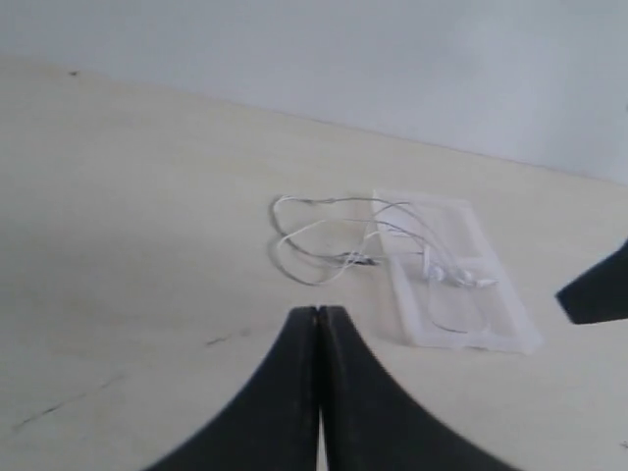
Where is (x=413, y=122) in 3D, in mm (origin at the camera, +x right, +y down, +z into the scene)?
(132, -119, 631)

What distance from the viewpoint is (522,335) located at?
16.89 inches

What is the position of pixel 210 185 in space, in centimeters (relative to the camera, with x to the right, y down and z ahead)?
(-10.4, -2.9, 49.6)

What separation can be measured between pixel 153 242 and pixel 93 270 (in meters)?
0.053

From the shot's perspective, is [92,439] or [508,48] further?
[508,48]

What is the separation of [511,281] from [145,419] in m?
0.352

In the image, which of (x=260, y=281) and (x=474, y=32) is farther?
(x=474, y=32)

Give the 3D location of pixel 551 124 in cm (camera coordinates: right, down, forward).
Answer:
(30.6, -11.4, 62.2)

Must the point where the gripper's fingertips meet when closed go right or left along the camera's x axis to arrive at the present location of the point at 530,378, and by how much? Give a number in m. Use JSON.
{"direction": "right", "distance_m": 0.176}

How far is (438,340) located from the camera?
1.333 ft

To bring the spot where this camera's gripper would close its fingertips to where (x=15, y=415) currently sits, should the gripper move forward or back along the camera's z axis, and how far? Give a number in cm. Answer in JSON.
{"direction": "forward", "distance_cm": 18.1}

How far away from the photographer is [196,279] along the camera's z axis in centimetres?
40.5

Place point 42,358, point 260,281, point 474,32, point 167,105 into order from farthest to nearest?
1. point 167,105
2. point 474,32
3. point 260,281
4. point 42,358

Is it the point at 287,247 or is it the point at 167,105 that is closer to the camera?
the point at 287,247

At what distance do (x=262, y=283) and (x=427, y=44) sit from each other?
0.343 meters

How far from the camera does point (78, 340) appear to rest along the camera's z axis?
0.345 meters

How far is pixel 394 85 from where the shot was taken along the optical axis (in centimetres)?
59.8

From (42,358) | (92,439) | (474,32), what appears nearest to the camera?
(92,439)

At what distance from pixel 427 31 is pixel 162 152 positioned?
325 millimetres

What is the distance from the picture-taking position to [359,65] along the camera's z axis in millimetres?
582

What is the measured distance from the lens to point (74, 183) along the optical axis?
1.510 feet

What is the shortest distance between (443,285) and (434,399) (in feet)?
0.394

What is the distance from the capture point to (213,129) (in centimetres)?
57.3

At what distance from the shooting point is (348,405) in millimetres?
74

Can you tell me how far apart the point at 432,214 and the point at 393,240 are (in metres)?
0.073

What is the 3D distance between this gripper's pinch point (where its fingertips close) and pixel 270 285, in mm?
299

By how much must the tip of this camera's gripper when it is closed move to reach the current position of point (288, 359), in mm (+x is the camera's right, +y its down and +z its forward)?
(-6, -5, -30)
